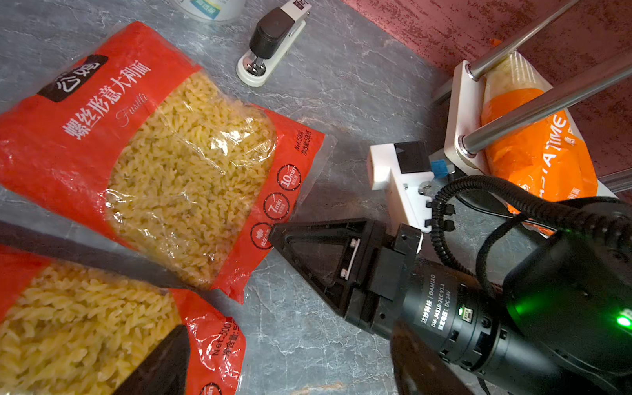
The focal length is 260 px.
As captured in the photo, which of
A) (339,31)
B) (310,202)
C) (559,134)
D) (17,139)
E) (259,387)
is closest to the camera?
(17,139)

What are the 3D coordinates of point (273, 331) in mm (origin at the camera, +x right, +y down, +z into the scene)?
(-38, 109, 233)

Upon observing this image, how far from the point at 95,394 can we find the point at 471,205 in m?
0.471

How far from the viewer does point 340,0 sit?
0.452 m

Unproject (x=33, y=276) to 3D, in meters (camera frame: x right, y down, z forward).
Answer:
(-0.162, 0.042, 0.138)

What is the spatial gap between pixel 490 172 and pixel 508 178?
0.109 ft

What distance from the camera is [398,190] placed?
0.224 meters

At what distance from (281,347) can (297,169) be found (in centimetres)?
14.5

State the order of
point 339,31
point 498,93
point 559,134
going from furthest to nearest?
1. point 339,31
2. point 498,93
3. point 559,134

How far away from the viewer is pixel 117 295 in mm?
156

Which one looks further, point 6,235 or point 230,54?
point 230,54

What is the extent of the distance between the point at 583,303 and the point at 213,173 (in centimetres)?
22.2

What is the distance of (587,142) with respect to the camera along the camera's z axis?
67.6 centimetres

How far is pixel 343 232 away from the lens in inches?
8.07

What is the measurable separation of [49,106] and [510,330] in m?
0.322

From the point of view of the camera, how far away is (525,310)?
6.11 inches

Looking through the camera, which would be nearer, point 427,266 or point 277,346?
point 427,266

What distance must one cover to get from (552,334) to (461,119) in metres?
0.291

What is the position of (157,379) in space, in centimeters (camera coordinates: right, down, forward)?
(-4.4, 4.7, 7.0)

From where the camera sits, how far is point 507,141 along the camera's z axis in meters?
0.327

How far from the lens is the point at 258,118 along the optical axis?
0.762 feet

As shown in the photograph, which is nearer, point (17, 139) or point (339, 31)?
point (17, 139)

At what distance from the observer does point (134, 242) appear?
17.4 cm
